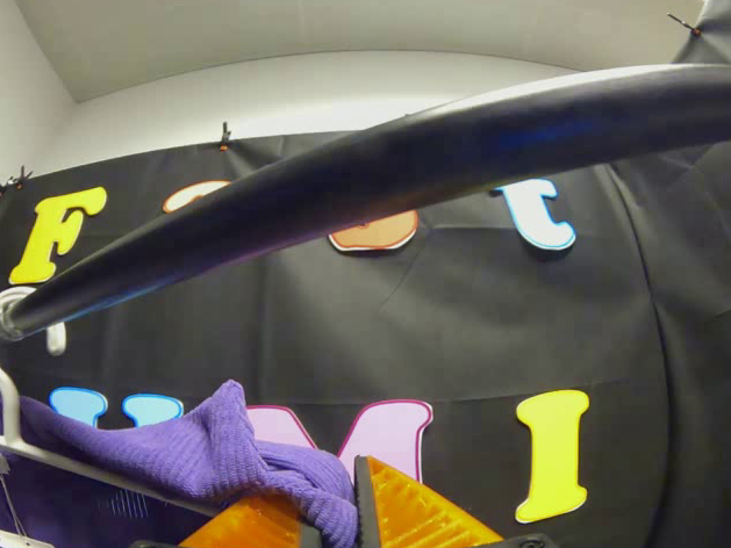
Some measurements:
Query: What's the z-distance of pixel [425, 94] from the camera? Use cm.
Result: 166.7
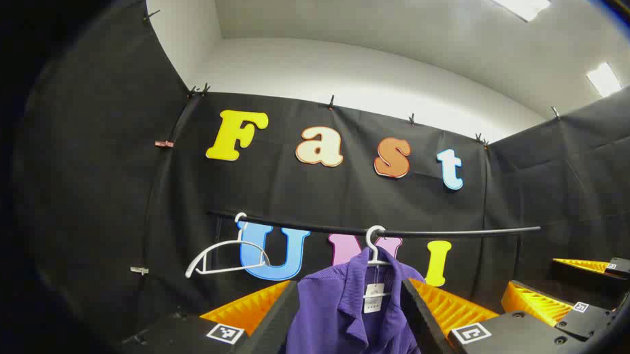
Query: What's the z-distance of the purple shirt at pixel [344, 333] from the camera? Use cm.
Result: 33.9
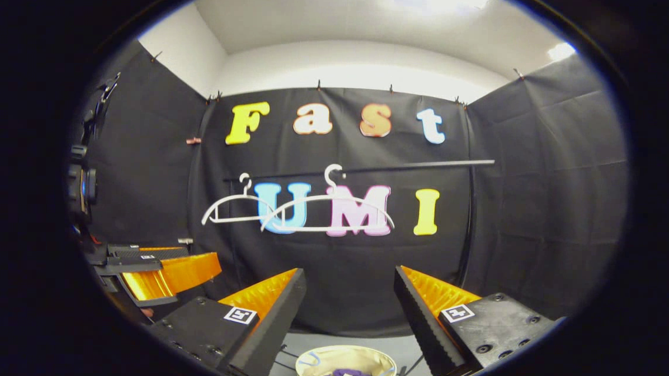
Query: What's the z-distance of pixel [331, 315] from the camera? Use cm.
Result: 89.7
